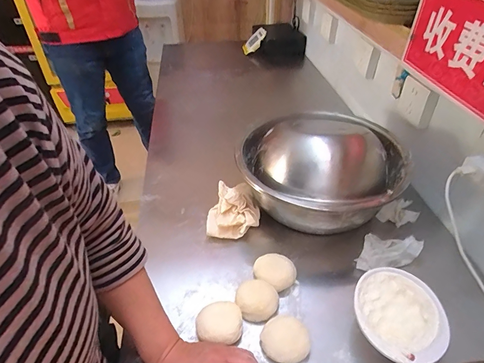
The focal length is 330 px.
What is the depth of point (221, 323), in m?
0.462
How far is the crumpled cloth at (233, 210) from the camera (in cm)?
65.8
